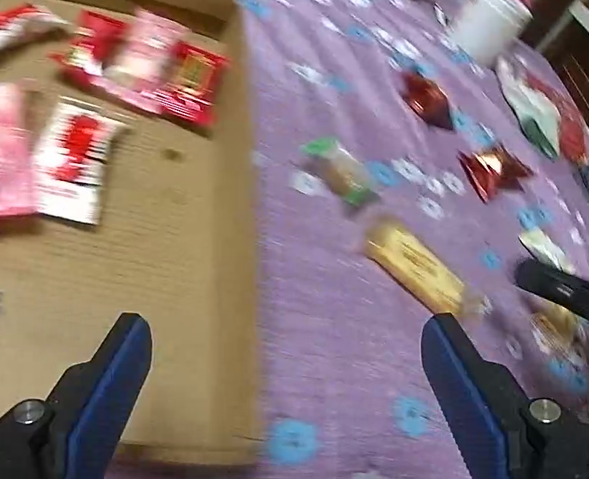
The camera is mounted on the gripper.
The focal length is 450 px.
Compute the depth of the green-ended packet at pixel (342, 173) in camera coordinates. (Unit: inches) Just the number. 10.9
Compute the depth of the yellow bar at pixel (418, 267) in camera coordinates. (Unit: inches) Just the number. 10.5
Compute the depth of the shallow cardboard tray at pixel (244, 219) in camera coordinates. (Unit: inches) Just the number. 7.9
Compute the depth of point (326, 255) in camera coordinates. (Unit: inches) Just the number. 10.0
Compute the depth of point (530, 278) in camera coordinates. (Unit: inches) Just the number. 9.4
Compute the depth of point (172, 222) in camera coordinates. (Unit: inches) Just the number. 8.5
